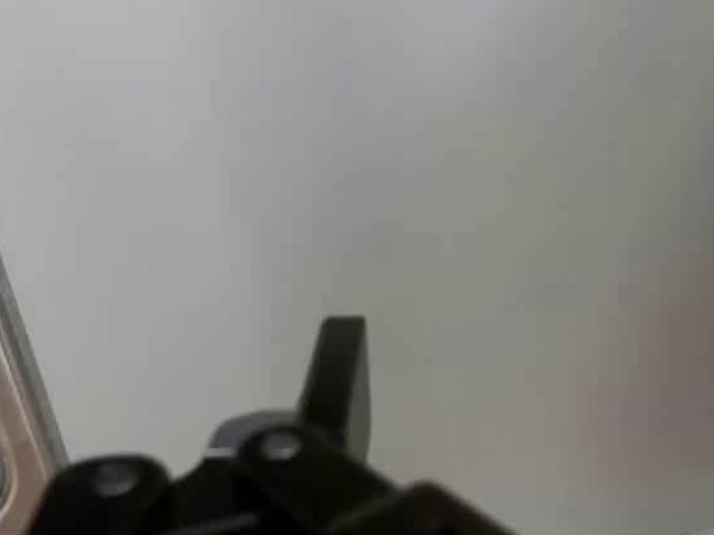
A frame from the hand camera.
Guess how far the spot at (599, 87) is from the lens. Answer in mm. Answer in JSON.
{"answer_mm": 540}
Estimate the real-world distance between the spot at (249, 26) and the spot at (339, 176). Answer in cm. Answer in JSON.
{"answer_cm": 9.7}
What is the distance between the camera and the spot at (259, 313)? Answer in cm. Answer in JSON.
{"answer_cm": 56.8}
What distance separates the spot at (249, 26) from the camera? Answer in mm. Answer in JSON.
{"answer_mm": 494}
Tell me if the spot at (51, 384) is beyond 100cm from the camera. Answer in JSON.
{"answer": false}
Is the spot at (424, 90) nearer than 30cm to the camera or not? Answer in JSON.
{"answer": false}
